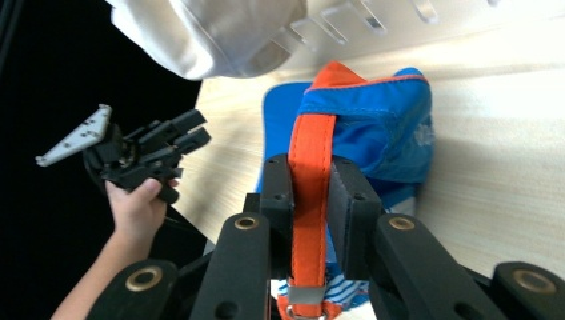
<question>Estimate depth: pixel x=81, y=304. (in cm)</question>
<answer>Pixel x=81, y=304 sits about 36.8 centimeters away.</answer>
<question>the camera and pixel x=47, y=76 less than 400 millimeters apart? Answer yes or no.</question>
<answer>No</answer>
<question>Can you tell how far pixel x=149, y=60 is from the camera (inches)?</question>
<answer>The depth is 45.7 inches.</answer>
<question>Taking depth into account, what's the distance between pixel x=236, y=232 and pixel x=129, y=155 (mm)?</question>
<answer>Best guess: 340 millimeters.</answer>
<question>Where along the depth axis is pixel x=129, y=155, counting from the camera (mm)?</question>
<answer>The depth is 357 millimeters.</answer>
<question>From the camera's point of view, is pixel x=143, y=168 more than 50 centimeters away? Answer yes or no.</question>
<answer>No</answer>
